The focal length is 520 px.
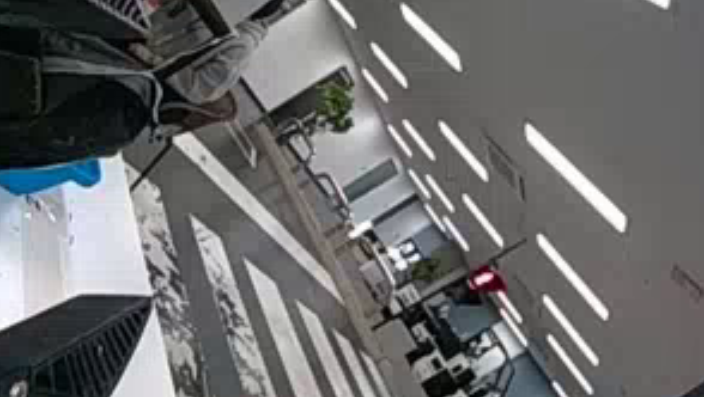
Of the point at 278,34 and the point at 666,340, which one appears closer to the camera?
the point at 666,340

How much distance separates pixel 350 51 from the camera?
6590mm

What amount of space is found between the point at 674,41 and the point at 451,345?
229.76 inches

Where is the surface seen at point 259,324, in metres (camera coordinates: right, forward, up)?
(-0.609, 3.452, -0.820)

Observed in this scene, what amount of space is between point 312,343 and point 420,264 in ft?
9.910

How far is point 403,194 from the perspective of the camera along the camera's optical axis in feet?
23.009

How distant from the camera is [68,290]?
1.680 ft

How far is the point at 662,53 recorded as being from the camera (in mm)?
2625

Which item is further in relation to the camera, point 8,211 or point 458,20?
point 458,20

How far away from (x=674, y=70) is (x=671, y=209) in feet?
3.938

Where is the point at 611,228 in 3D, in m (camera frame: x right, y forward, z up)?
(2.196, 4.500, -0.247)

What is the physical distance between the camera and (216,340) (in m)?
2.709

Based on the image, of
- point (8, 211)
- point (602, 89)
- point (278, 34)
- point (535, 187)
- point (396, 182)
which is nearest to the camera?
point (8, 211)

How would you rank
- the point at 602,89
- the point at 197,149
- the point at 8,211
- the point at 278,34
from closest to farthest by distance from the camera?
1. the point at 8,211
2. the point at 602,89
3. the point at 197,149
4. the point at 278,34

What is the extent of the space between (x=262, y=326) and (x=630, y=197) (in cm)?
280.4

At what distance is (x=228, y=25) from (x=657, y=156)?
2719 millimetres

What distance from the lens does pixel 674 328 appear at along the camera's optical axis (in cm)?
464.7

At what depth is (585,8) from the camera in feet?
9.740

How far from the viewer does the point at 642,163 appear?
3.439m

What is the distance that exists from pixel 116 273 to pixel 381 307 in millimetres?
6554

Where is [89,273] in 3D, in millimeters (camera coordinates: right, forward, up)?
(-287, 563, -82)

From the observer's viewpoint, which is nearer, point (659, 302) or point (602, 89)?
point (602, 89)

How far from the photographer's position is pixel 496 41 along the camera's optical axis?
13.930ft
